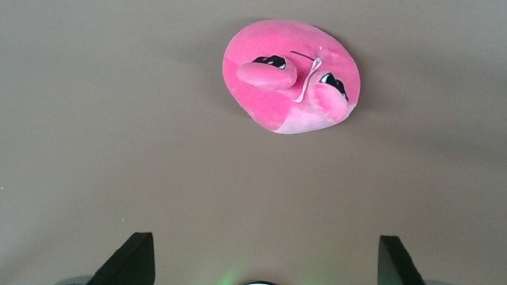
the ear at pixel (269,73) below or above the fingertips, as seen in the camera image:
above
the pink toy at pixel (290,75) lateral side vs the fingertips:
right
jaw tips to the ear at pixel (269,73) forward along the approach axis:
24 cm
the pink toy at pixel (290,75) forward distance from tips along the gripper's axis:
25 cm
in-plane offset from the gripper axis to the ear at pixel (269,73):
1 cm left, 8 cm up
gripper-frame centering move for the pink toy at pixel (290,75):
1 cm right, 8 cm up
